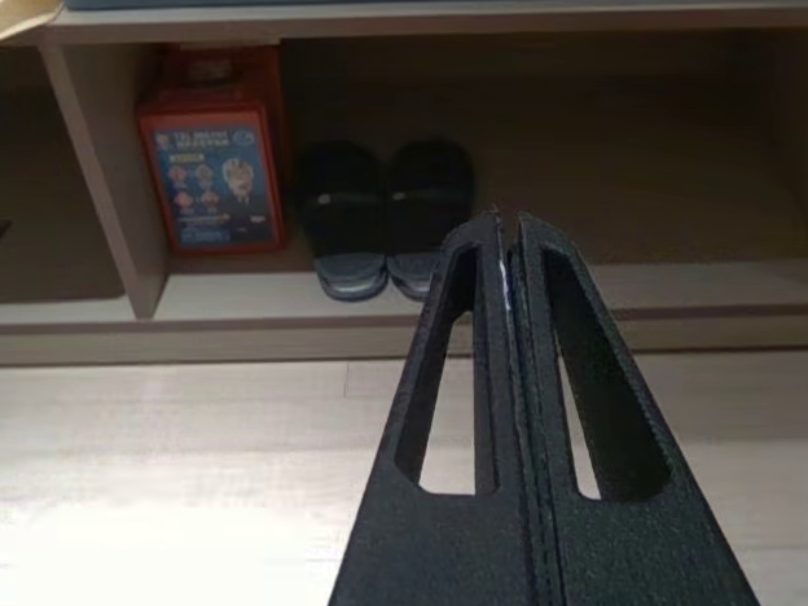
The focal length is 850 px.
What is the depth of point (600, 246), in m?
1.008
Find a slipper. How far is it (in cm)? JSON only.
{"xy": [341, 183], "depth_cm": 104.4}
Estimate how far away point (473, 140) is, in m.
1.177
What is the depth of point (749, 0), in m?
0.713
